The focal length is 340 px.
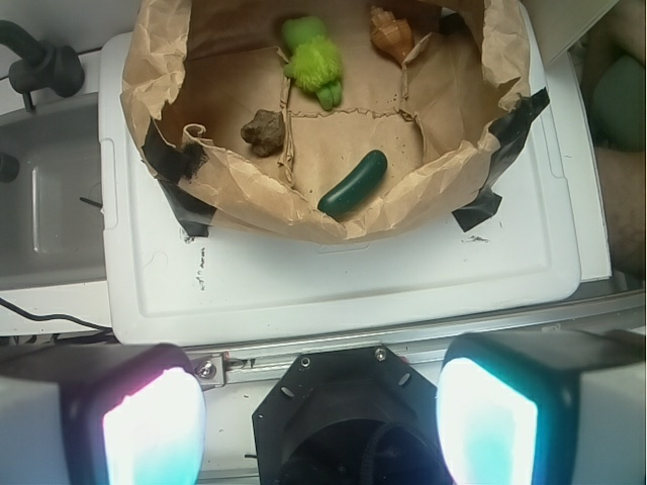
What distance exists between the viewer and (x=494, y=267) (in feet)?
0.899

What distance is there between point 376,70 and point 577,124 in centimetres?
18.9

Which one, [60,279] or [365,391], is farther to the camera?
[60,279]

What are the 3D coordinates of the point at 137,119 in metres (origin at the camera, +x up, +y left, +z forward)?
(0.067, 0.089, 0.170)

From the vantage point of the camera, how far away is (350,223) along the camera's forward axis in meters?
0.153

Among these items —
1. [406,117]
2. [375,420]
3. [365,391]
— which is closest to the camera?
[375,420]

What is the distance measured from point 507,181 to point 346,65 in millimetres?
174

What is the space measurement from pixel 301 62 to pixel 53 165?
0.279 metres

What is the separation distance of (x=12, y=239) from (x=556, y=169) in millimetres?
538

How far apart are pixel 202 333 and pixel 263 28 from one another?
27.1 cm

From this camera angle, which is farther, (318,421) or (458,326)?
(458,326)

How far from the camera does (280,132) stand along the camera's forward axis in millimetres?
266

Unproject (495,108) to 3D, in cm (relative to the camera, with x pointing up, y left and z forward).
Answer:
(8.6, -11.7, 19.9)

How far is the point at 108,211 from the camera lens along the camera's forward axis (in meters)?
0.294

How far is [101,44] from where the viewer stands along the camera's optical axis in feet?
1.040

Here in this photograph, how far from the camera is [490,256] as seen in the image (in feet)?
0.901

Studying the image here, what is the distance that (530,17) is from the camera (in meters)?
0.275

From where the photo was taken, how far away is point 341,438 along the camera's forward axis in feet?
0.655

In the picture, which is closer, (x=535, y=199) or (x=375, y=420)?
(x=375, y=420)

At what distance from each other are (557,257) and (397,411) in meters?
0.191

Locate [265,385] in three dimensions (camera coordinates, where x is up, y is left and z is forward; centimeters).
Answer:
(-11.7, 3.6, 28.1)

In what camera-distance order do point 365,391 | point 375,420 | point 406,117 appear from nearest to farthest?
1. point 375,420
2. point 365,391
3. point 406,117

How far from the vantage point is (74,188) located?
1.084ft
